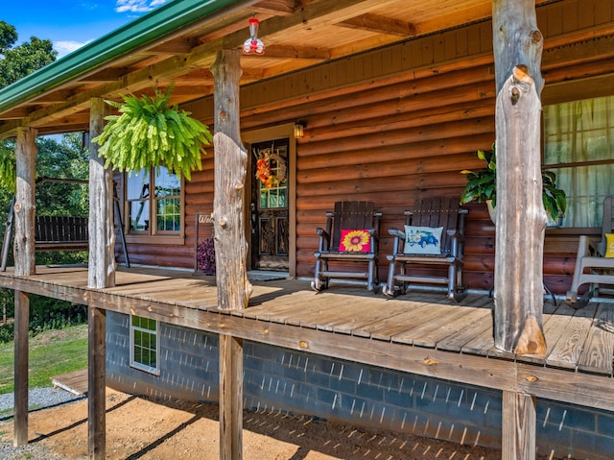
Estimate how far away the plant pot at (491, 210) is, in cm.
331.6
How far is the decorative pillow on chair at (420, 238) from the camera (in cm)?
384.9
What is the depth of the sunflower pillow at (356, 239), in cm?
419.5
